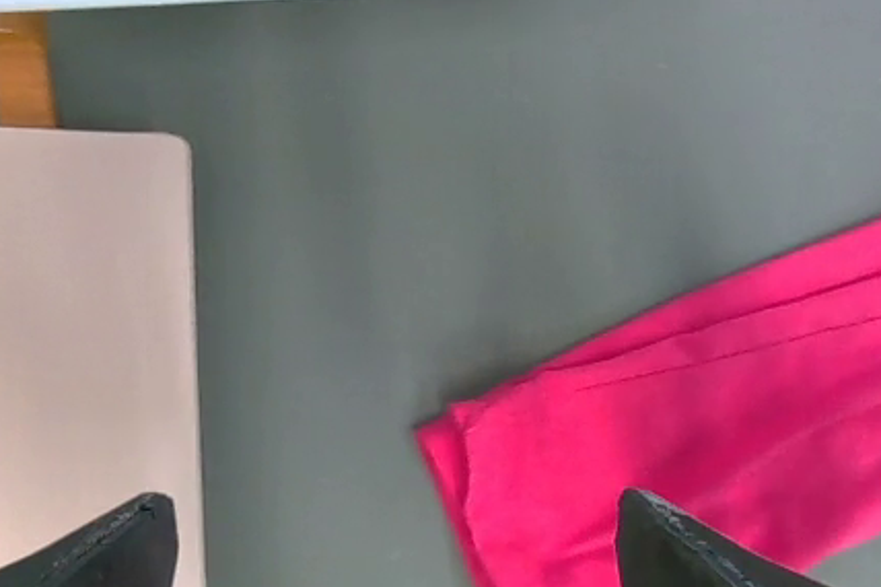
> right or left: the pink cloth at pixel [785, 392] position relative to gripper in the photo?
A: left B: right
B
> Is 30 centimeters forward too short, in the sense that the gripper's fingertips would stop short of the pink cloth at pixel [785, 392]?
A: No B: Yes
A
